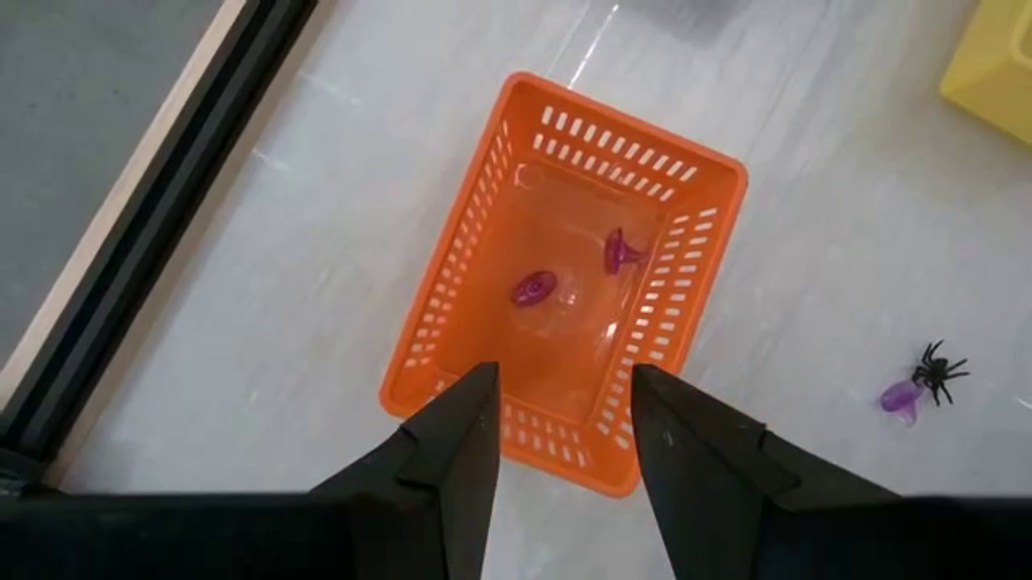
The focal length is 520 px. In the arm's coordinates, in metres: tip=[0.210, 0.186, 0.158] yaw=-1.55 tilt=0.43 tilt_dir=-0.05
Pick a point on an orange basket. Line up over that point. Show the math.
Orange basket: pixel (578, 174)
Going straight down, the gripper lands at: (532, 357)
Offset right in the image ≈ 0.024 m
Offset up in the image ≈ 0.095 m
Image right, in the arm's axes = (cos(yaw), sin(yaw)) = (cos(-1.55), sin(-1.55)) = (0.021, -1.000)
Image up, in the arm's axes = (-sin(yaw), cos(yaw)) = (1.000, 0.021)
Move = offset right × image right + offset up × image up = 0.024 × (0.021, -1.000) + 0.095 × (1.000, 0.021) = (0.096, -0.022) m
Target = tip + move = (0.210, 0.186) + (0.096, -0.022) = (0.306, 0.164) m
Distance to move = √(0.096² + (-0.022)²) = 0.098 m
Lined up before moving (within 0.02 m)? 0.098 ≥ 0.02, so no
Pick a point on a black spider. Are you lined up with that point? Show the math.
Black spider: pixel (932, 371)
Going straight down, the gripper lands at: (532, 357)
Offset right in the image ≈ 0.222 m
Offset up in the image ≈ -0.009 m
Image right, in the arm's axes = (cos(yaw), sin(yaw)) = (cos(-1.55), sin(-1.55)) = (0.021, -1.000)
Image up, in the arm's axes = (-sin(yaw), cos(yaw)) = (1.000, 0.021)
Move = offset right × image right + offset up × image up = 0.222 × (0.021, -1.000) + (-0.009) × (1.000, 0.021) = (-0.004, -0.222) m
Target = tip + move = (0.210, 0.186) + (-0.004, -0.222) = (0.206, -0.036) m
Distance to move = √((-0.004)² + (-0.222)²) = 0.222 m
Lined up (within 0.02 m)? 0.222 ≥ 0.02, so no
